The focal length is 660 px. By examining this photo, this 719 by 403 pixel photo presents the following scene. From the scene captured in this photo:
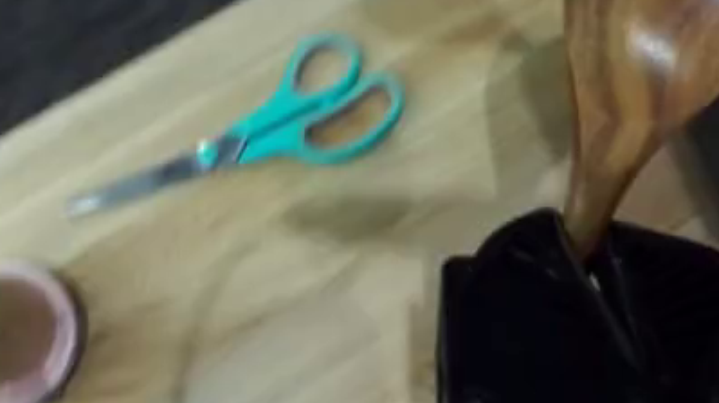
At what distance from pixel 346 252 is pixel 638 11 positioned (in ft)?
0.821

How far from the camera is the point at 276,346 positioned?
1.258 feet

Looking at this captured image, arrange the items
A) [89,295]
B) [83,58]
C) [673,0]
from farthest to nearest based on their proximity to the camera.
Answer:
[83,58]
[89,295]
[673,0]

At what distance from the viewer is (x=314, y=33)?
1.382 ft

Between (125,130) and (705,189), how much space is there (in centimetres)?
35.7

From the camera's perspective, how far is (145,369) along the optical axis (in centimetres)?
38.7

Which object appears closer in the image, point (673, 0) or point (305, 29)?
point (673, 0)

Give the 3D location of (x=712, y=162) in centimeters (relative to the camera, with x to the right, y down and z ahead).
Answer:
(19.2, -2.1, 33.9)

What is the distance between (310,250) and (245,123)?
87 mm

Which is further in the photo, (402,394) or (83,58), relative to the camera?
(83,58)

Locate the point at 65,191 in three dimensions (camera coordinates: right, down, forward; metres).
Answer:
(-0.173, -0.006, 0.412)

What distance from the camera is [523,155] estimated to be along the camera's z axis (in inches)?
15.56

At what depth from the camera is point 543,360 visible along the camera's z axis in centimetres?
12.7

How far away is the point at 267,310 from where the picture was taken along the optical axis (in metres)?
0.388

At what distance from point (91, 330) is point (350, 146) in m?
0.181

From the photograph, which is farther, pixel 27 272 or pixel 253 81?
pixel 253 81

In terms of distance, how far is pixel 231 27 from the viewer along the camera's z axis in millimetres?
428

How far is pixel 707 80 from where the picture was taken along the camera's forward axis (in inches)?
6.70

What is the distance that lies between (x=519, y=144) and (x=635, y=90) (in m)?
0.224

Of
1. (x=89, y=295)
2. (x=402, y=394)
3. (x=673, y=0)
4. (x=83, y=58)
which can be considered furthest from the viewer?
(x=83, y=58)

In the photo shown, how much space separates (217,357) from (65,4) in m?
1.293

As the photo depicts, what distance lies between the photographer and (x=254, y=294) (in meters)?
0.391

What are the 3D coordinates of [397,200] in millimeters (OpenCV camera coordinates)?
(23, -1, 395)
